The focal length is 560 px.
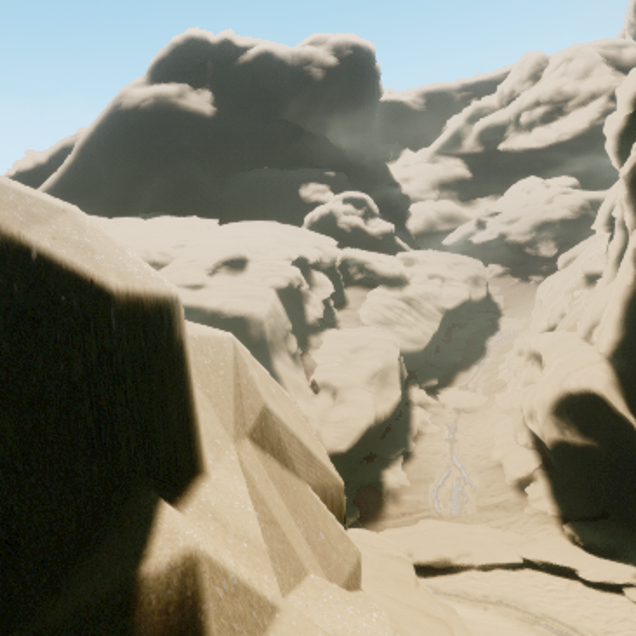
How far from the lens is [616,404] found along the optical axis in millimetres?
22732

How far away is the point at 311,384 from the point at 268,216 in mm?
33304

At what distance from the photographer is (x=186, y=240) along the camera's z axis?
3816cm

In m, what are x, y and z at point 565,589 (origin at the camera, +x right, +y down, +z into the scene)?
(7.99, 8.79, 20.44)

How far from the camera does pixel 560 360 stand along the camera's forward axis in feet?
85.4

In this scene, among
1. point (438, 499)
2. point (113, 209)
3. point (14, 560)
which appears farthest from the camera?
point (113, 209)

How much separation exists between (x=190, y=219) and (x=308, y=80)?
36.4 meters

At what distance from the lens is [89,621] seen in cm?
108

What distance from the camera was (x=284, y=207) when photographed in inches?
2396

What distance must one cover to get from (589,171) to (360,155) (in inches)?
1308

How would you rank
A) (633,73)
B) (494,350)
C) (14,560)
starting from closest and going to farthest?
1. (14,560)
2. (633,73)
3. (494,350)

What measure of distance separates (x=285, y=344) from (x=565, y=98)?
218 ft

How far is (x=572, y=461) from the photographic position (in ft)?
80.0

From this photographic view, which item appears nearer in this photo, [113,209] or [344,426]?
[344,426]

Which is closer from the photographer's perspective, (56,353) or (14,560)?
(14,560)

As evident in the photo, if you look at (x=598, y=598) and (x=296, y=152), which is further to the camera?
(x=296, y=152)

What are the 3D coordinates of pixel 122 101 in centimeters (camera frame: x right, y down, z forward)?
(-2487, -2748, 6565)

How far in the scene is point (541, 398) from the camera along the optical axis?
84.1 ft

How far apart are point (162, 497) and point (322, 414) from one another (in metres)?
27.5

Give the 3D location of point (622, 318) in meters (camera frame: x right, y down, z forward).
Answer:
(11.52, -0.14, 22.78)

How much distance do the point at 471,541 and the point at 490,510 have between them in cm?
275

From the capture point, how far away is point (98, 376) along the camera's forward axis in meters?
1.29

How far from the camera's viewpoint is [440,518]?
84.5 feet
